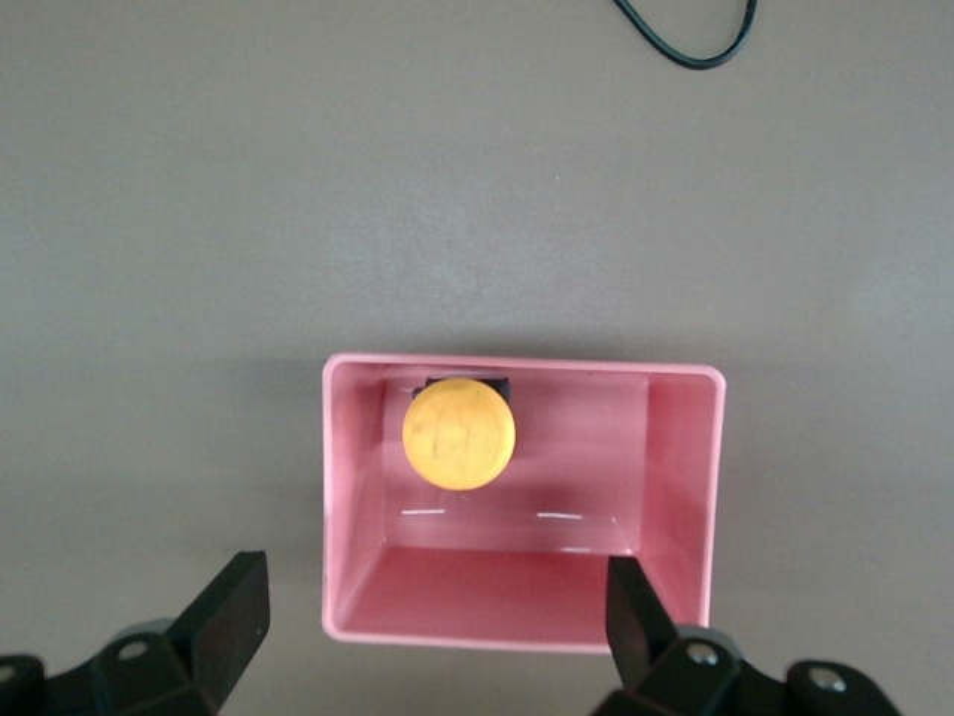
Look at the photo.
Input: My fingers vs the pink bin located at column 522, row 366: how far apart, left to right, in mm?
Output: right 26 millimetres
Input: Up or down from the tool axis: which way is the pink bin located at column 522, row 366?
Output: up
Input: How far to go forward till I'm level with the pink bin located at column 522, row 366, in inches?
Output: 2.0 inches
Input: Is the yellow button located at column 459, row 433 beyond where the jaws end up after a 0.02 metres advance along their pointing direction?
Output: yes
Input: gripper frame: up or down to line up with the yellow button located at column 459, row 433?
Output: up
